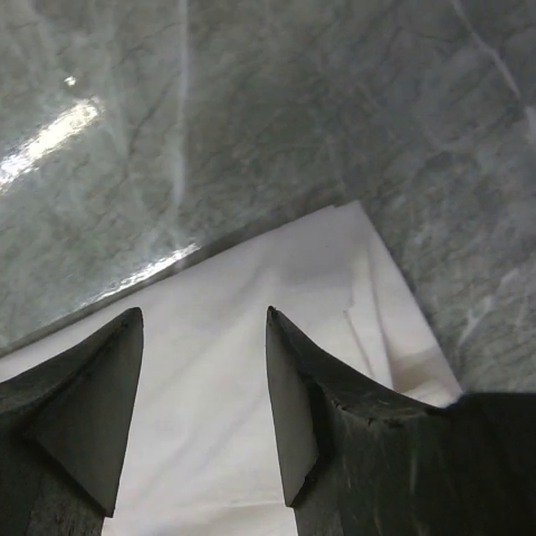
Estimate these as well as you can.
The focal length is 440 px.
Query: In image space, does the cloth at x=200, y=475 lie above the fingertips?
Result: No
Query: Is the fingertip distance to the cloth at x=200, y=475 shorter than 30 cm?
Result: Yes
